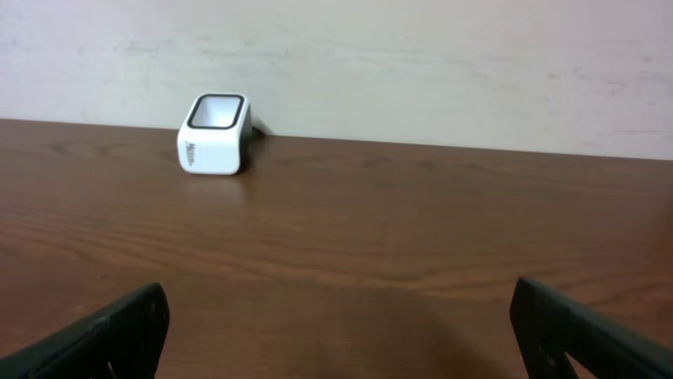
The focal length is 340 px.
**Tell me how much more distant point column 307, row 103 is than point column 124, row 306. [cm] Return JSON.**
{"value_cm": 49.3}

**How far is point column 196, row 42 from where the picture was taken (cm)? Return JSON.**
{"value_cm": 54.4}

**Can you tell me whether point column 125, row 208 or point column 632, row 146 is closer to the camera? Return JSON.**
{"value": "point column 125, row 208"}

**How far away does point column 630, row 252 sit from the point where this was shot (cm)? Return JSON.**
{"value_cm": 37.2}

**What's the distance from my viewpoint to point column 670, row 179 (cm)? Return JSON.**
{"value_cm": 51.8}

